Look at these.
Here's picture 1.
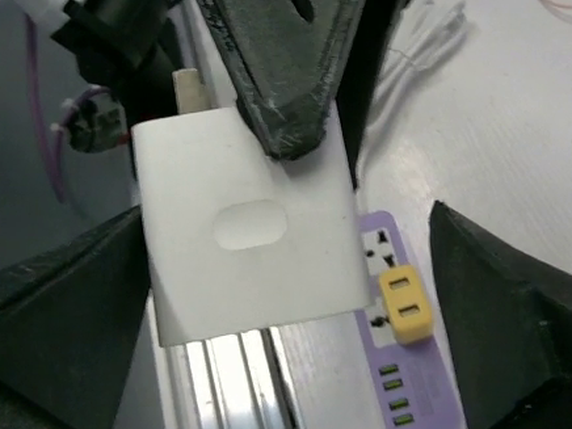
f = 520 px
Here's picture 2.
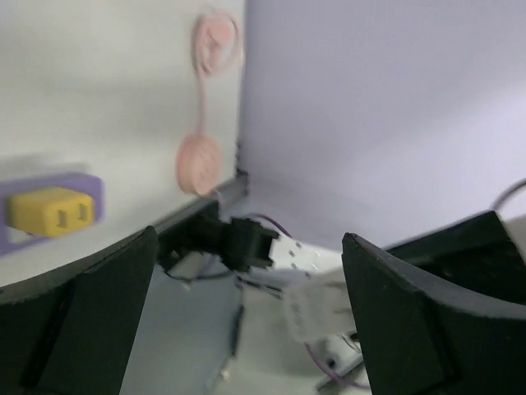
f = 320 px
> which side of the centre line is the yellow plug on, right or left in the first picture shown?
right
